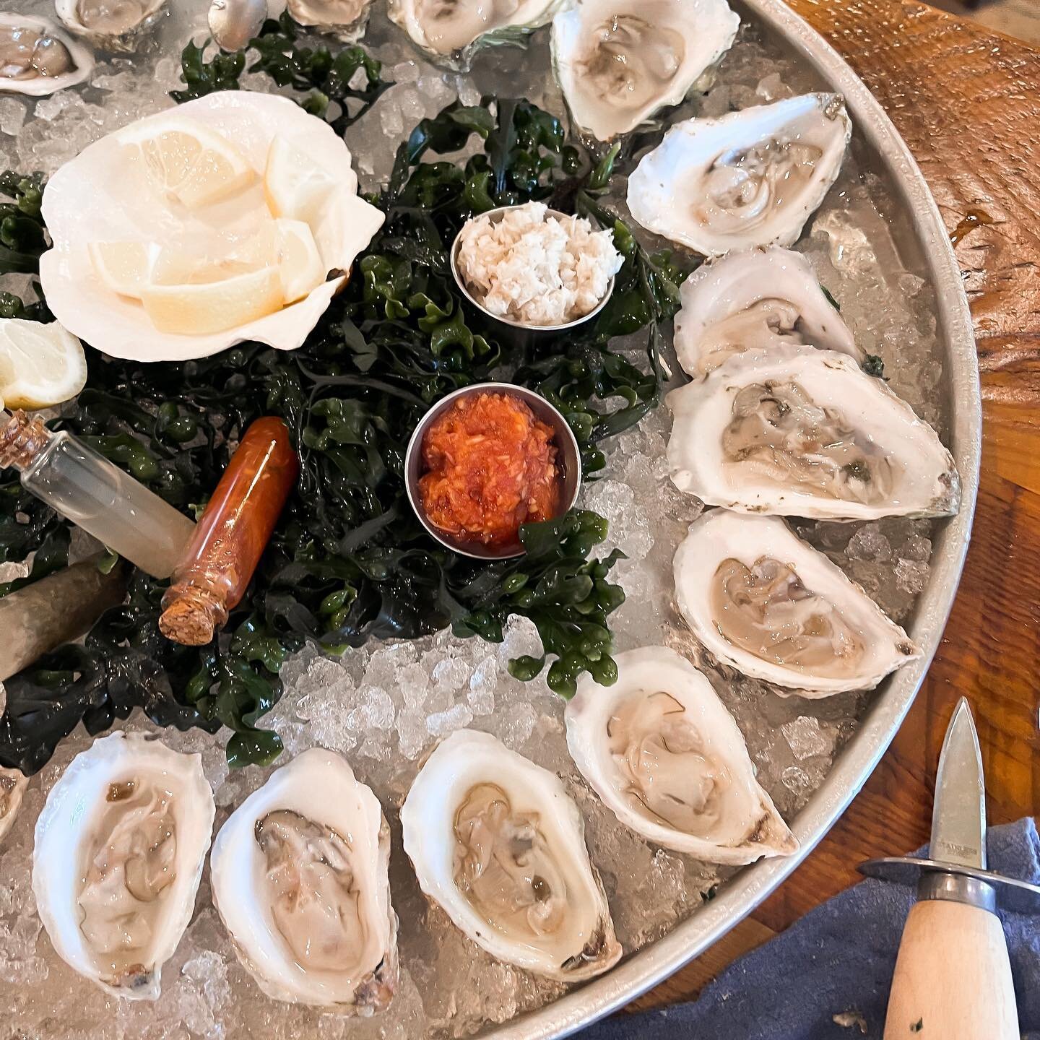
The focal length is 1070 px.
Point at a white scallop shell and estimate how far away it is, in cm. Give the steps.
Location: (149, 219)
Endpoints: (42, 278), (354, 175)
Size in the image = √((354 − 42)² + (278 − 175)²) = 329 px
Physical size ≈ 11.9 cm
Distance from the camera = focal length × physical size ÷ size in the image = 1070 × 11.9 ÷ 329 = 38.7 cm
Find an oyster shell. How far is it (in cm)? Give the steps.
Location: (806, 440)
Endpoints: (673, 415), (956, 469)
Size in the image = √((956 − 673)² + (469 − 415)²) = 288 px
Physical size ≈ 11.1 cm
Distance from the camera = focal length × physical size ÷ size in the image = 1070 × 11.1 ÷ 288 = 41.2 cm
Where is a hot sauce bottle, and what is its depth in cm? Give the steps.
Location: (230, 534)
Endpoints: (180, 640), (282, 422)
Size in the image = √((282 − 180)² + (640 − 422)²) = 241 px
Physical size ≈ 7.9 cm
Distance from the camera = focal length × physical size ÷ size in the image = 1070 × 7.9 ÷ 241 = 35.1 cm
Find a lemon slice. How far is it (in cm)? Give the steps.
Location: (213, 302)
Endpoints: (146, 313), (281, 291)
Size in the image = √((281 − 146)² + (313 − 291)²) = 137 px
Physical size ≈ 4.6 cm
Distance from the camera = focal length × physical size ÷ size in the image = 1070 × 4.6 ÷ 137 = 35.9 cm
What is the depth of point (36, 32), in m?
0.469
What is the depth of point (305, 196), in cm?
38.9
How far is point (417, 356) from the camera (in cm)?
39.8
